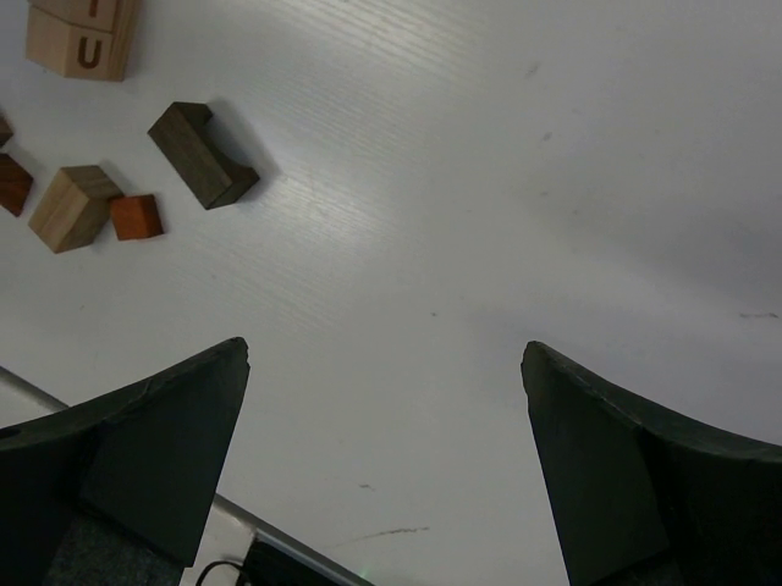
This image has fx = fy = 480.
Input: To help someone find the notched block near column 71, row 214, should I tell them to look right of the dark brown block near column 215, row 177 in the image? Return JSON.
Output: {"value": "no"}
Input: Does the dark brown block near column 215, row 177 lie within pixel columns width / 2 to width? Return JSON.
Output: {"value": "no"}
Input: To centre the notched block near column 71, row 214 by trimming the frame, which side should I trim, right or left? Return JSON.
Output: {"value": "right"}
